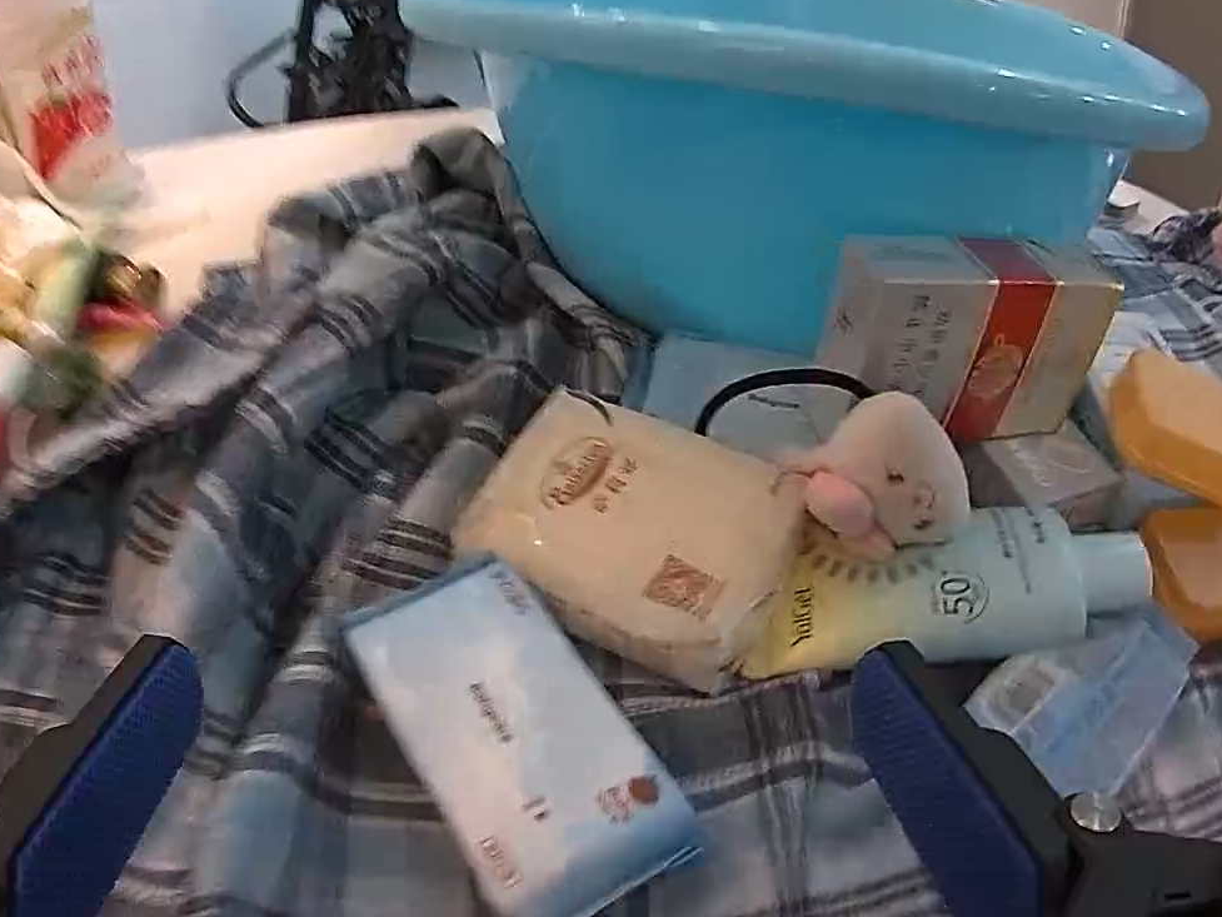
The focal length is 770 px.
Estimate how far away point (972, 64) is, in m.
0.127
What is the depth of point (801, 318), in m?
0.209
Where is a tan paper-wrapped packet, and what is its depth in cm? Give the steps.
Location: (659, 543)
Opposite edges: (495, 472), (777, 595)
Size in pixels = √((777 − 495)² + (595 − 472)²) = 308 px
Actual size ≈ 7.4 cm
Depth = focal length × actual size / size in pixels = 770 × 7.4 / 308 = 18.5 cm
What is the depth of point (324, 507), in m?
0.201
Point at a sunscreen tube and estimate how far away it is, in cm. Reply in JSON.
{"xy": [1013, 582], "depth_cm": 15.5}
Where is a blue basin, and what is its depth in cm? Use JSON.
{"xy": [708, 114], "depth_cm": 17.2}
